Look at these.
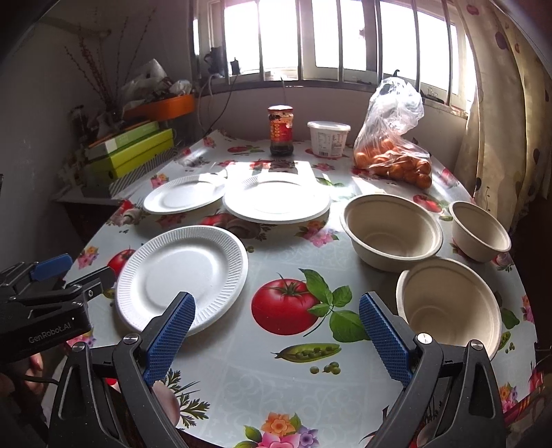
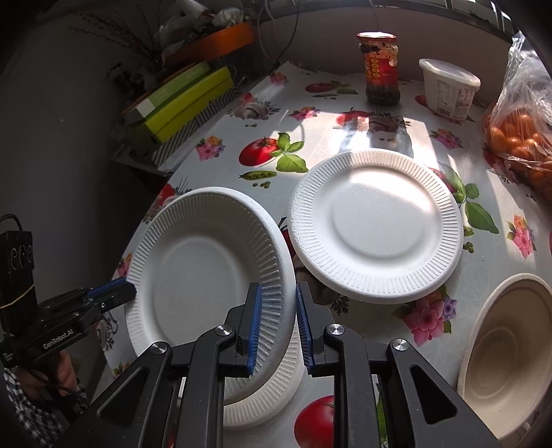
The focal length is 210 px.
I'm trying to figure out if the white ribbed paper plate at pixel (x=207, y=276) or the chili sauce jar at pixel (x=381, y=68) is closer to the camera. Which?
The white ribbed paper plate, by the look of it.
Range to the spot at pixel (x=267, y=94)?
Depth: 39.6 centimetres.
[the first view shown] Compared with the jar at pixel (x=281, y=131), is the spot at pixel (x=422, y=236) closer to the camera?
yes
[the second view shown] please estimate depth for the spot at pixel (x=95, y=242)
Looks like 76.1 centimetres.
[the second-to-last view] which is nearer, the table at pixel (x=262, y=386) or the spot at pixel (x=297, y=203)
The table at pixel (x=262, y=386), I think.
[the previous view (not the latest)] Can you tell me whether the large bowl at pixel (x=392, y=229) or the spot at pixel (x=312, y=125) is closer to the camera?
The large bowl at pixel (x=392, y=229), it seems.
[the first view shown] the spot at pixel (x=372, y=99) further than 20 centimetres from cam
yes
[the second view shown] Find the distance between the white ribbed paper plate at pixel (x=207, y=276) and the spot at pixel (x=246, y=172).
I get 18.3 centimetres.
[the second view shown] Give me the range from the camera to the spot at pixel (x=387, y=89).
Looks like 25.9 centimetres.
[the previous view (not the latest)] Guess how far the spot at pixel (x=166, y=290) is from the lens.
Looks like 21.9 centimetres.
